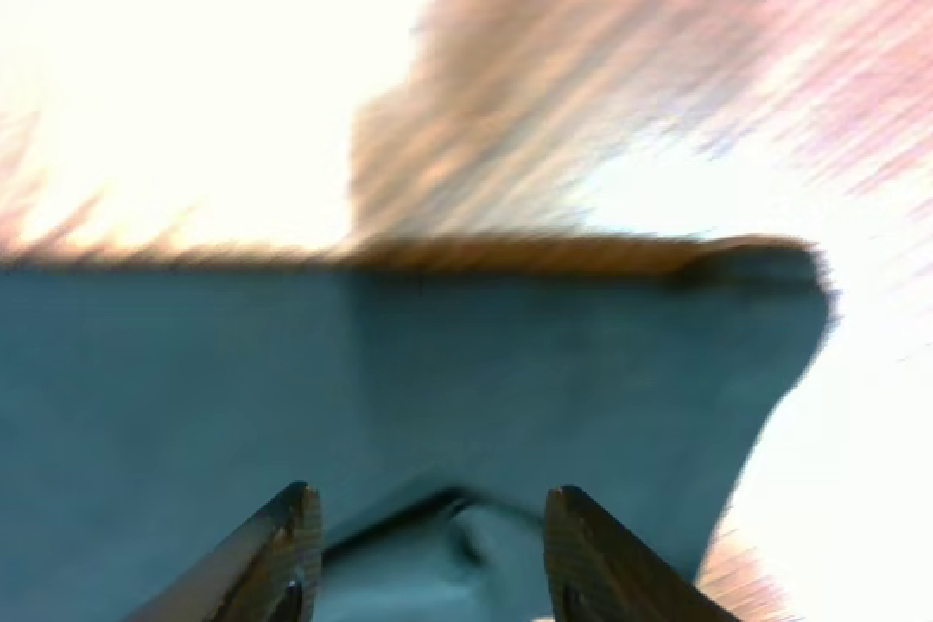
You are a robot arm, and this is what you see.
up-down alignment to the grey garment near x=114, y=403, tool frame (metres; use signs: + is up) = -0.031
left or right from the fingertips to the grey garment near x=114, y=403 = left
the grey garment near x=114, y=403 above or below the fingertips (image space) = above
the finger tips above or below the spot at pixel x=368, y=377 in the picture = below
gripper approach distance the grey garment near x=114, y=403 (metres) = 0.078
